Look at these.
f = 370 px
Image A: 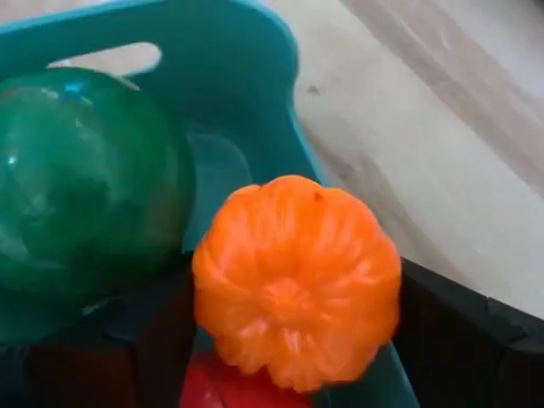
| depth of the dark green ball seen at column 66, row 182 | 8.2 centimetres. |
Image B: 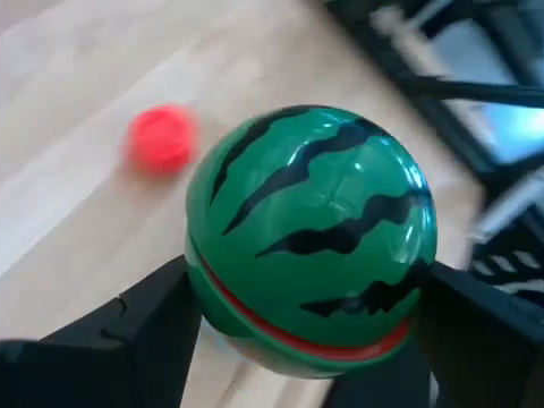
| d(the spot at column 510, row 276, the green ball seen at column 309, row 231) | 81.4 centimetres. |
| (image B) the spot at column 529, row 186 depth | 54.7 centimetres. |
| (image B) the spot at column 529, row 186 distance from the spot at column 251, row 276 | 61.9 centimetres. |
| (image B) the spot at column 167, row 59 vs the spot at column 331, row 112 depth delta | 29.2 centimetres. |
